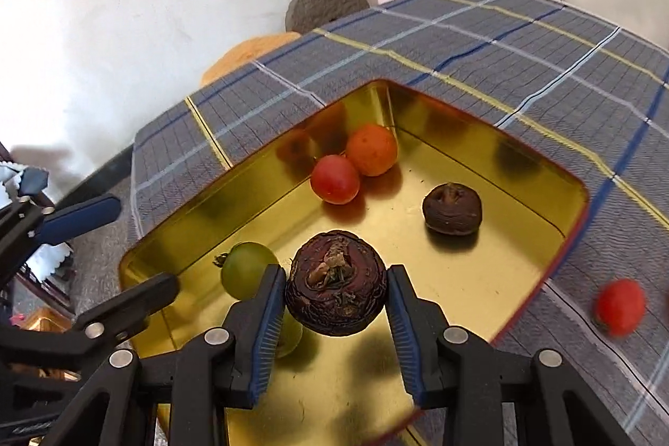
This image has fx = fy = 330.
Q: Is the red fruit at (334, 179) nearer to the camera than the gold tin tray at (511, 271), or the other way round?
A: The gold tin tray.
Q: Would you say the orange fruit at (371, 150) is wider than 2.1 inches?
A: Nope.
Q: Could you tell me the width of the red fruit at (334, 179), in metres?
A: About 0.034 metres.
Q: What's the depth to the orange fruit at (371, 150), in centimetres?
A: About 21.7 centimetres.
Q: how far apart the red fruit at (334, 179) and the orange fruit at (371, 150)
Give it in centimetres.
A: About 3.2 centimetres.
